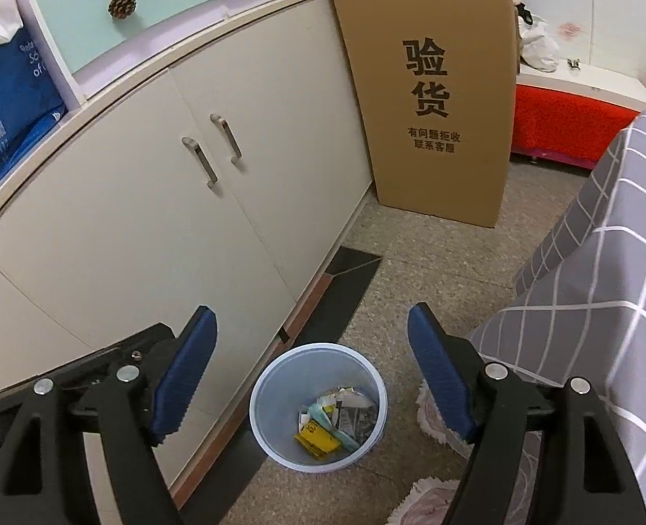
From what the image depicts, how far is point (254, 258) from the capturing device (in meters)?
0.686

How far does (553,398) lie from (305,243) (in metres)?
0.795

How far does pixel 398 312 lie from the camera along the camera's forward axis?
0.881 m

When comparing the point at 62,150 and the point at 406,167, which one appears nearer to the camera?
the point at 62,150

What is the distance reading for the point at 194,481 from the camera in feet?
2.200

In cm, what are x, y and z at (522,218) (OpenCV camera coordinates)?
(69.3, -13.3, 94.0)

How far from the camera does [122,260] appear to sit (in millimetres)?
416

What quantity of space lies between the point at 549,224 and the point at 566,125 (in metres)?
0.381

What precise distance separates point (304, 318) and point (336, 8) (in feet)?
2.852

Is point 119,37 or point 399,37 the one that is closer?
point 119,37

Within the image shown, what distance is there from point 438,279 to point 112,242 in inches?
32.89

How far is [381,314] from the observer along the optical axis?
0.889 metres

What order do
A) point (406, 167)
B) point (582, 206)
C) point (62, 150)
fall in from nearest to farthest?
point (582, 206), point (62, 150), point (406, 167)

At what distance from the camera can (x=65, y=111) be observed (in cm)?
39.5

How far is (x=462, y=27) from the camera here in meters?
0.522

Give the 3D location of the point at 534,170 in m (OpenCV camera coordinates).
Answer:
(0.862, -0.344, 1.041)

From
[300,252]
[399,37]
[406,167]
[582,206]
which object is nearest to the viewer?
[582,206]

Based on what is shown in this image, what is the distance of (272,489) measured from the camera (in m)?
0.650

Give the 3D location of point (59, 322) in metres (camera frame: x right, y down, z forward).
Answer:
(-0.378, 0.102, 0.337)

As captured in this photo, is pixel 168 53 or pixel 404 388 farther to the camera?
pixel 404 388

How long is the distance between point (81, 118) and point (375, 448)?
855 millimetres

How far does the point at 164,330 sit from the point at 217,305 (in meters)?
0.482

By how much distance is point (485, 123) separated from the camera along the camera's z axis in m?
0.699
